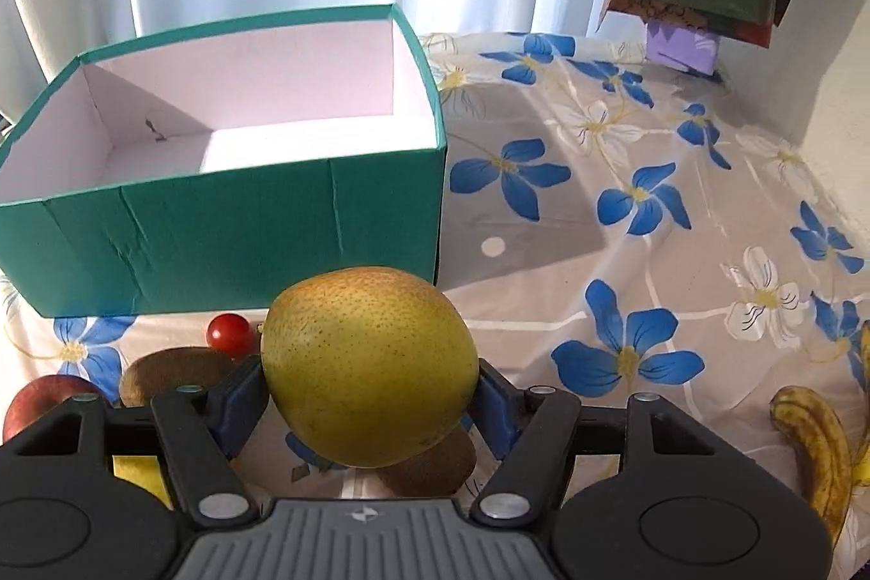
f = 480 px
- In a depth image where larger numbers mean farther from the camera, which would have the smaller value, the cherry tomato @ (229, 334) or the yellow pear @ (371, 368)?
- the yellow pear
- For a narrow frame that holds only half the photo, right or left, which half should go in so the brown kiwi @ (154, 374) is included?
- left
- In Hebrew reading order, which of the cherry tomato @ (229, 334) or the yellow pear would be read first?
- the yellow pear
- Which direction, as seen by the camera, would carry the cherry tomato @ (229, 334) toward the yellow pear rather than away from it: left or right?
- right
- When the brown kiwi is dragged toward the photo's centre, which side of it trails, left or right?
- left
